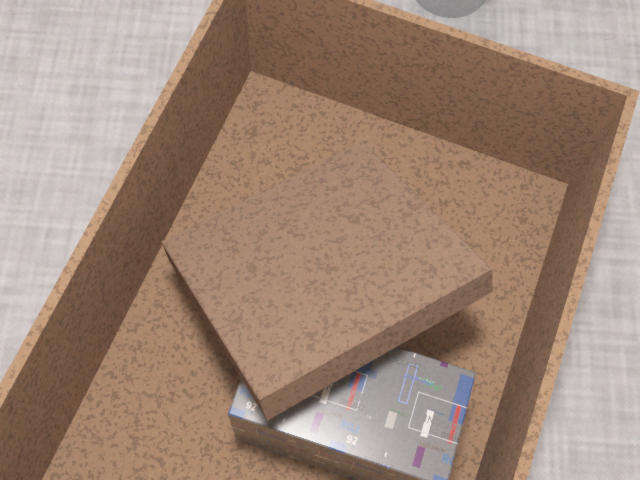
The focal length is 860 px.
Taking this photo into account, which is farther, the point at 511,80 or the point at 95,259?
the point at 511,80

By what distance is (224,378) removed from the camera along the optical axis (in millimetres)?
552

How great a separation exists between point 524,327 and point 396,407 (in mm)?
139

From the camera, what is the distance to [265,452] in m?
0.535

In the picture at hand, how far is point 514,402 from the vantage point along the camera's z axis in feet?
1.629

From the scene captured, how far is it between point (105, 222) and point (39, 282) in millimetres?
134

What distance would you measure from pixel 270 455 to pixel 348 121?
246mm

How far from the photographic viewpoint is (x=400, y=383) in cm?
47.3

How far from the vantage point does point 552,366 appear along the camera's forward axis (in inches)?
17.39

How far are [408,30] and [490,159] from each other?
0.439 feet

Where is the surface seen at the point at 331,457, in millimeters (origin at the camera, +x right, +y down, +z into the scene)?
(6, 123, 483)

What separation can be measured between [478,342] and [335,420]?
144 millimetres

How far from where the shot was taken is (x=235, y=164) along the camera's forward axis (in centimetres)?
61.2

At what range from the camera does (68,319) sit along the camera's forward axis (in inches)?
18.48

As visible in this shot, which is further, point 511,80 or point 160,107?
point 511,80

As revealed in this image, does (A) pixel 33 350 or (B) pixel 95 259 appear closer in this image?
(A) pixel 33 350

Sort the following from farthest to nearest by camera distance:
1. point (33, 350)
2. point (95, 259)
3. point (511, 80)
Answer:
1. point (511, 80)
2. point (95, 259)
3. point (33, 350)

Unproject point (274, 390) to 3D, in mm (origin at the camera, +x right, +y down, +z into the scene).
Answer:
(-23, 75, 424)

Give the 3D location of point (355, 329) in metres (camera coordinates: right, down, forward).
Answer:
(0.018, 0.046, 0.441)

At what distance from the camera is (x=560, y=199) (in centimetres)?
61.0

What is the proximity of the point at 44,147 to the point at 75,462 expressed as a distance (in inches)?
8.93

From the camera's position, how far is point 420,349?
1.850 ft

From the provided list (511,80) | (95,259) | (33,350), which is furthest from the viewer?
(511,80)
